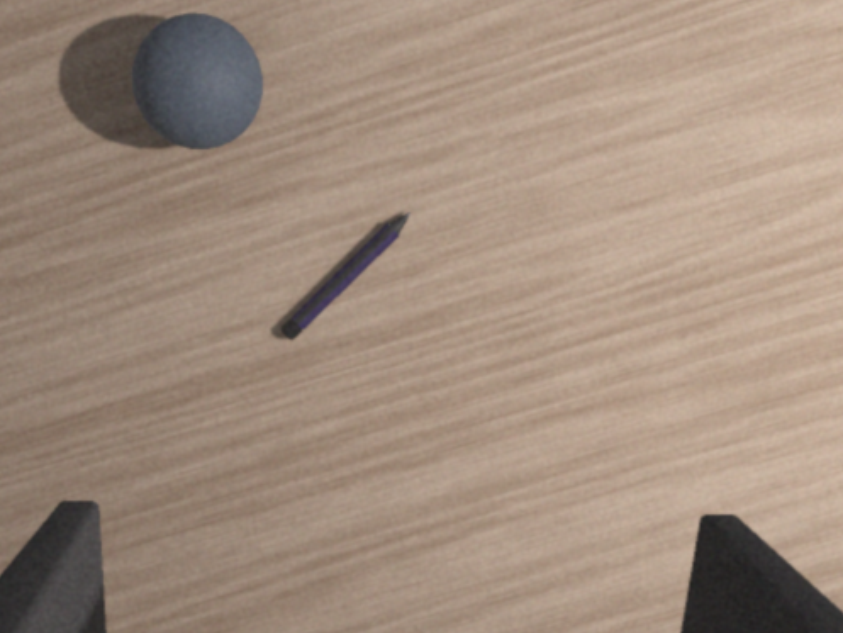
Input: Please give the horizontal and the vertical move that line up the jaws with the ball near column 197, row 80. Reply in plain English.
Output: Move 6.2 cm left and 6.4 cm up to align with the ball near column 197, row 80.
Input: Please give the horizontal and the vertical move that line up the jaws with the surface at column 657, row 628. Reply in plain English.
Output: Move 17.8 cm right and 23.4 cm down to align with the surface at column 657, row 628.
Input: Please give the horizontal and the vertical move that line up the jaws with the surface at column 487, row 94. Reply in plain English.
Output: Move 6.7 cm right and 5.9 cm up to align with the surface at column 487, row 94.
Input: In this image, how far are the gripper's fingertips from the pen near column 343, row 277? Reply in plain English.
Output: 33.2 cm in a straight line.
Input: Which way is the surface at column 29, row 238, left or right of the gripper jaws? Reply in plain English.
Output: It's left for the surface at column 29, row 238.
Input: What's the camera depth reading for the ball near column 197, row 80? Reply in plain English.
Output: About 35.8 cm.
